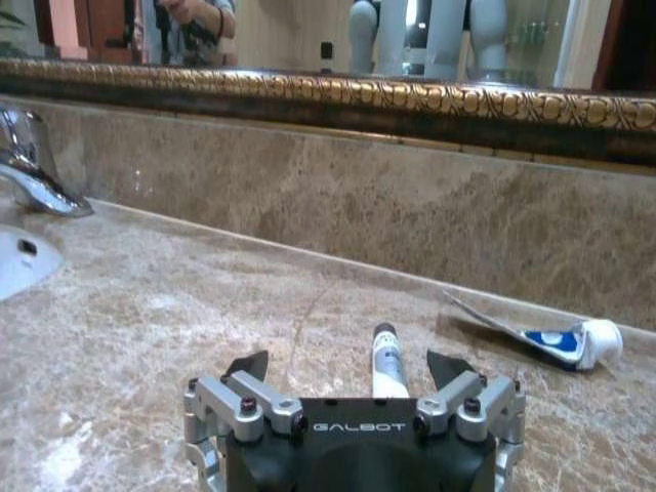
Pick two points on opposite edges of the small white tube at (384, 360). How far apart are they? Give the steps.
True size ≈ 2.2 cm
Edges: (372, 360), (401, 360)
Size in the image = 401 - 372 = 29 px
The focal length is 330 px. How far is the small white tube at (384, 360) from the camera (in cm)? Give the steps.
Distance from the camera = focal length · true size / size in the image = 330 · 2.2 / 29 = 25.0 cm
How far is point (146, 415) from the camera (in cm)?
22.1
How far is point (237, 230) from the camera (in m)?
0.511
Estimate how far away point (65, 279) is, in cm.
36.3
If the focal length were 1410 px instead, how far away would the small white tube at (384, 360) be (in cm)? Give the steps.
Distance from the camera = focal length · true size / size in the image = 1410 · 2.2 / 29 = 107.0 cm
